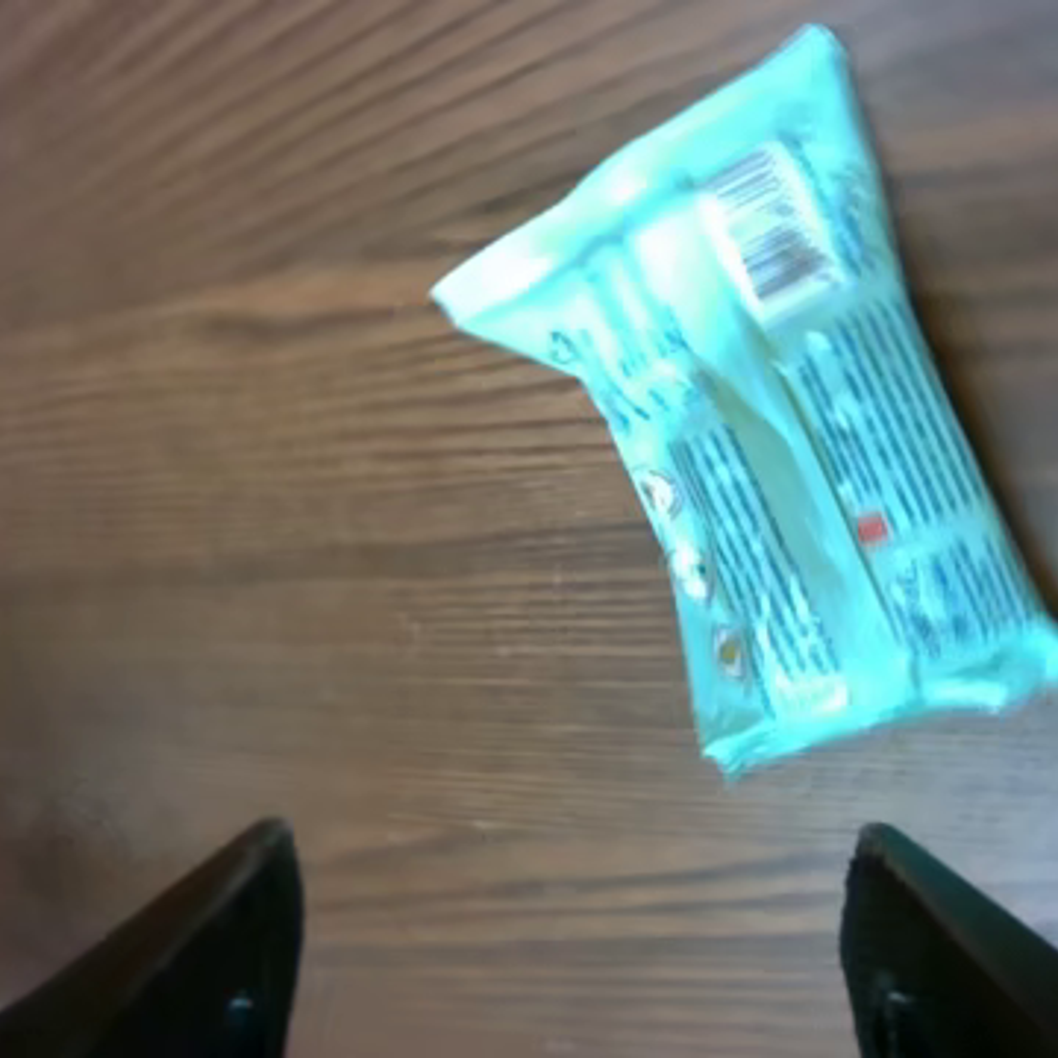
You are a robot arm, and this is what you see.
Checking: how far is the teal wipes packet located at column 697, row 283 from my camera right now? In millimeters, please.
176 mm.
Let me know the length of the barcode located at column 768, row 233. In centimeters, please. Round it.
I'd say 3 cm.
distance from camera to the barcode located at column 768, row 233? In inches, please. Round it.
7 in.
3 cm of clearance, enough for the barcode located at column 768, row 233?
yes
